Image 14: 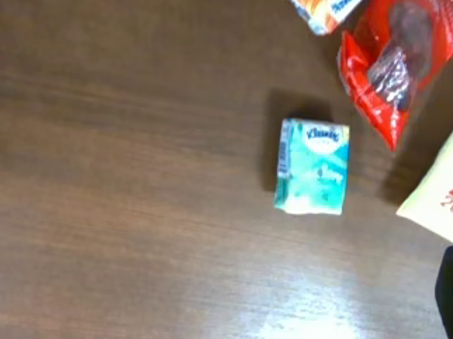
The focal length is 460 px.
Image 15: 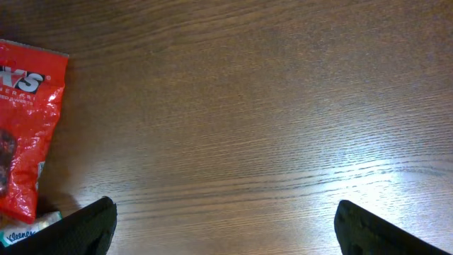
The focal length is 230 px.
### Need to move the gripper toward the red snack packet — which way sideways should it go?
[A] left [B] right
A

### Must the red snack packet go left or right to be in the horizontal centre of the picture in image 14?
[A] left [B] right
A

